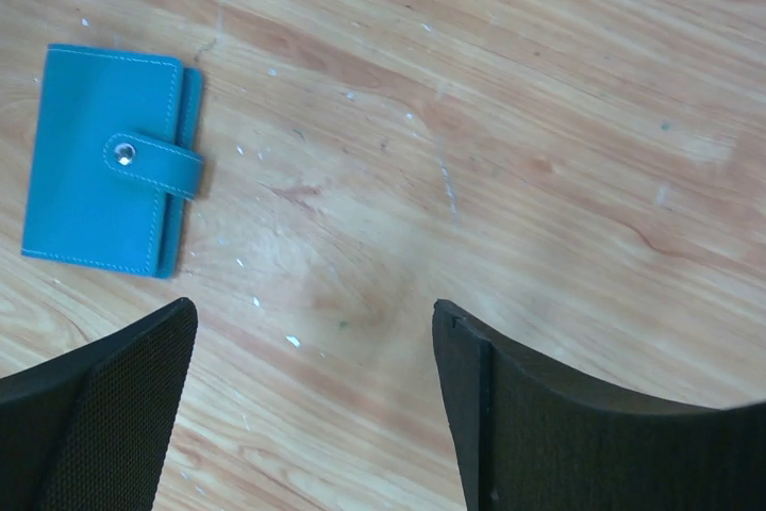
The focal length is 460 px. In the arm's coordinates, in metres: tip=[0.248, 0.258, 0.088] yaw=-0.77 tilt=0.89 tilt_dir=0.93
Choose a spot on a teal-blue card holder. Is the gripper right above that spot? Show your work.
Teal-blue card holder: pixel (115, 178)
Spot straight below the gripper: (342, 295)
Error right in the picture ≈ -0.107 m
Error up in the picture ≈ 0.055 m
Picture right, in the arm's axes = (cos(yaw), sin(yaw)) = (cos(-0.77), sin(-0.77)) = (0.718, -0.696)
Picture up, in the arm's axes = (-sin(yaw), cos(yaw)) = (0.696, 0.718)
Move = error right * picture right + error up * picture up = -0.107 * (0.718, -0.696) + 0.055 * (0.696, 0.718) = (-0.039, 0.114) m
Goal = tip + move = (0.248, 0.258) + (-0.039, 0.114) = (0.209, 0.372) m
Length of the move = sqrt((-0.039)^2 + 0.114^2) = 0.120 m
Lined up (within 0.02 m)? 0.120 >= 0.02, so no
